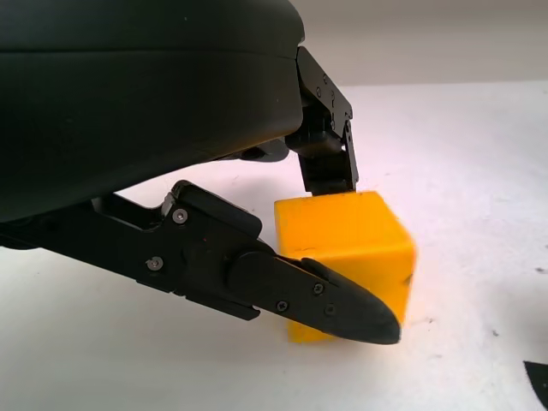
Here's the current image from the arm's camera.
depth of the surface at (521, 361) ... 4.5 in.
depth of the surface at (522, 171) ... 8.3 in.
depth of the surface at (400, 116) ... 12.4 in.
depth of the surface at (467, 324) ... 5.1 in.
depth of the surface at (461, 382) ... 4.4 in.
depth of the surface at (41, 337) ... 5.7 in.
